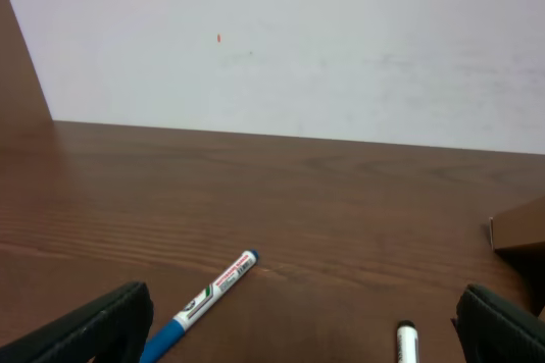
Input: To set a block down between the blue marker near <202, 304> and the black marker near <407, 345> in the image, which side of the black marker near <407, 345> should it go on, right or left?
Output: left
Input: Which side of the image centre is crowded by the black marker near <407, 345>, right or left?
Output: right
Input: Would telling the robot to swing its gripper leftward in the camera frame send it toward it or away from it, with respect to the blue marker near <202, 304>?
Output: toward it
